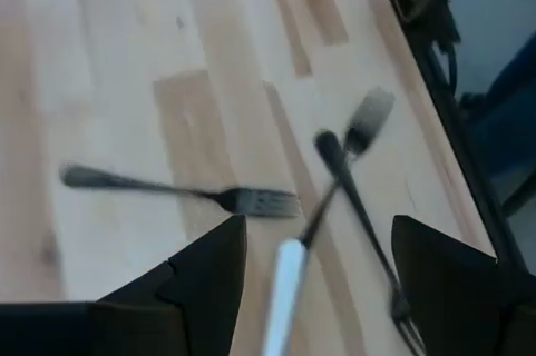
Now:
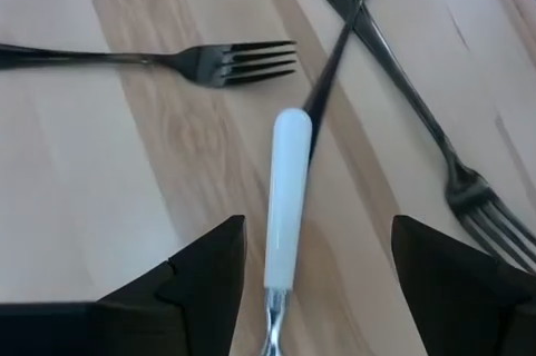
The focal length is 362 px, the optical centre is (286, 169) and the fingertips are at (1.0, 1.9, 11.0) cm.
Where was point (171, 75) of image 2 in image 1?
[214, 206]
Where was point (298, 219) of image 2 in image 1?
[289, 315]
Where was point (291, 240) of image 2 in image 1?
[283, 329]
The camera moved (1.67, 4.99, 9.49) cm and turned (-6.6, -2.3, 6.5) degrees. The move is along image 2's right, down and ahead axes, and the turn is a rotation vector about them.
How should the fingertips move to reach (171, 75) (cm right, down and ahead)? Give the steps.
Match in image 1: (214, 206)
Lens distortion: small
Without the rotation = (214, 206) rotated by (6.6, 2.3, -6.5) degrees = (232, 171)
Disparity in y = 171 - 75 = 96 px
Pixels from centre = 171 - 169 = 2 px
Depth = (focal length · move down - pixels from centre · move ahead) / disparity = (362 · 4.99 - 2 · 9.49) / 96 = (1806.38 - 18.98) / 96 = 1787.4 / 96 = 18.6 cm
Right of the camera = (x - centre x) · depth / focal length = (171 - 286) · 18.6 / 362 = -5.9 cm
Down from the camera = (y - centre y) · depth / focal length = (75 - 169) · 18.6 / 362 = -4.8 cm
From the fingertips = (right, down, depth) - fingertips = (-5.9, -4.8, 18.6) - (1.0, 1.9, 11.0) = (-6.9, -6.7, 7.6) cm
Between the fingers? no
